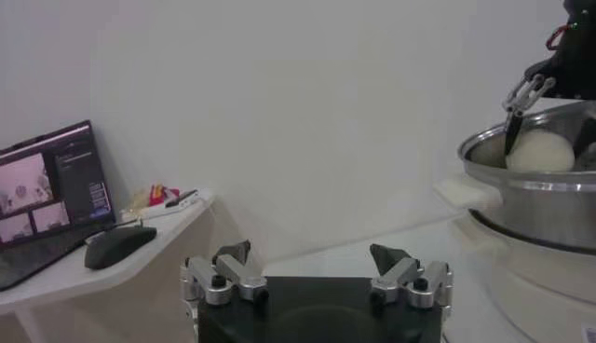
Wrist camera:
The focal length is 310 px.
Q1. Quick one: depth of the surface at (266, 36) (cm)? Number only.
A1. 62.9

Q2. If you stretched a string from the surface at (480, 290) straight to the surface at (257, 186), how long would it be (cm)? Number only.
A2. 46.9

Q3. Depth of the surface at (70, 166) from the viewer (cm)? Number only.
A3. 72.7

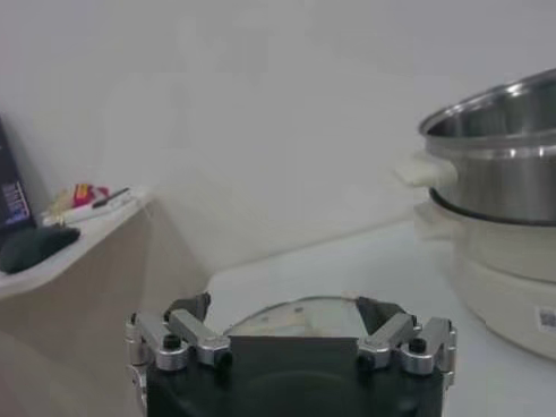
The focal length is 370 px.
Q4. Quick one: depth of the surface at (3, 325) (cm)? Number only.
A4. 88.5

Q5. If you stretched a string from the surface at (3, 325) straight to the surface at (131, 307), how long would it be (cm)? Number only.
A5. 34.8

Q6. Depth of the surface at (131, 307) from the viewer (cm)? Number only.
A6. 83.3

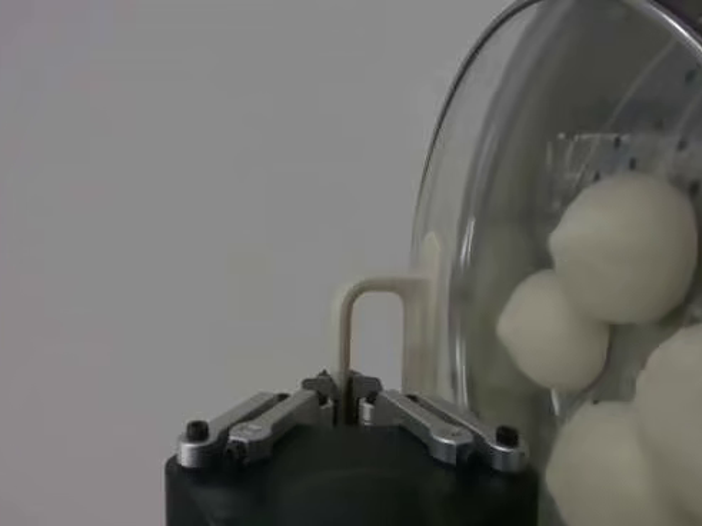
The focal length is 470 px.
Q7. Quick one: depth of the surface at (10, 245) (cm)? Number only.
A7. 46.9

Q8. If you stretched a string from the surface at (239, 100) straight to the surface at (155, 166), how long would it be (cm)? Number only.
A8. 11.0

Q9. Depth of the surface at (239, 100) from the viewer (cm)? Number only.
A9. 47.6

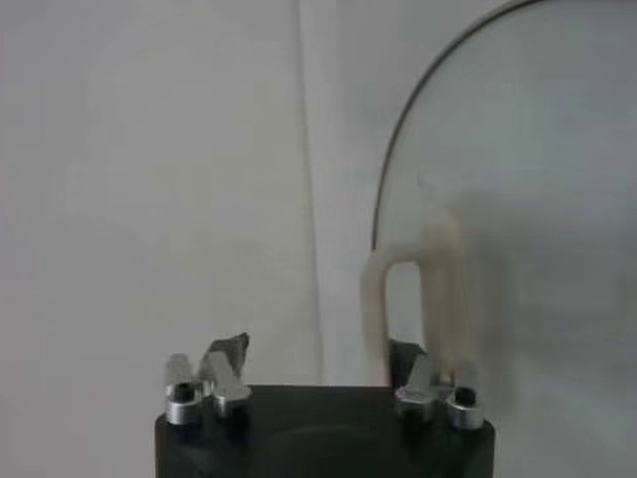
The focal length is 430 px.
Q10. Quick one: depth of the surface at (55, 94) (cm)? Number only.
A10. 44.2

Q11. If you stretched a string from the surface at (564, 150) straight to the surface at (118, 366), how long would it be (cm)? Number only.
A11. 48.5

Q12. Depth of the surface at (557, 439) from the viewer (cm)? Number only.
A12. 19.9

